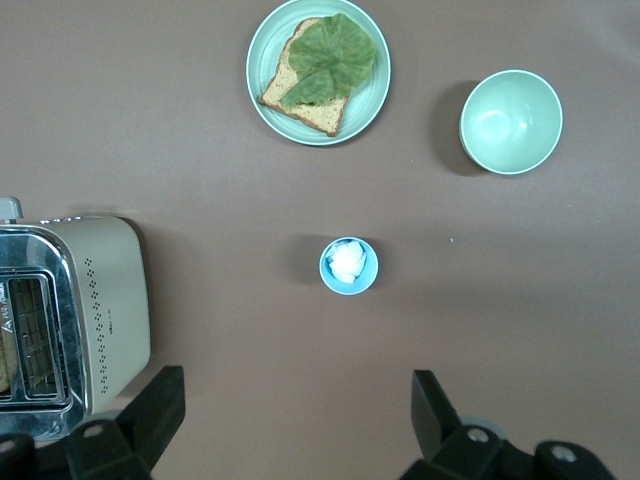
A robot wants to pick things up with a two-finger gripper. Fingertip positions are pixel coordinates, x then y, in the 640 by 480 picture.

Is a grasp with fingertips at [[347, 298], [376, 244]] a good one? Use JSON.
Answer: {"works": true}

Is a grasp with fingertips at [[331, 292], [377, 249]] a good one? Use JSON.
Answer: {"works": true}

